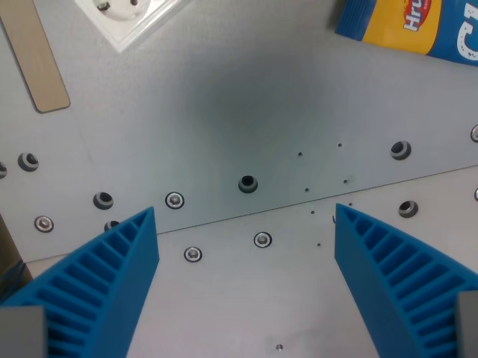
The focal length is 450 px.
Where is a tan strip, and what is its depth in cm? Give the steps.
Pixel: (33, 55)
Edges: (17, 60), (50, 47)
Apparent size = √((50 − 17)² + (60 − 47)²) = 35 px
True size ≈ 3.0 cm
Distance from the camera = focal length × true size ÷ apparent size = 450 × 3.0 ÷ 35 = 38.6 cm
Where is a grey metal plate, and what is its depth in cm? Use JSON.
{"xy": [225, 112], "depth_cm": 39.5}
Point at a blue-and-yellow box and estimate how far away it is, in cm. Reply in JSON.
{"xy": [407, 26], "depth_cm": 34.2}
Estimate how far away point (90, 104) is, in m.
0.39
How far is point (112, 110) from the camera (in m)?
0.39
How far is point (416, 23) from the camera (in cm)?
34.1
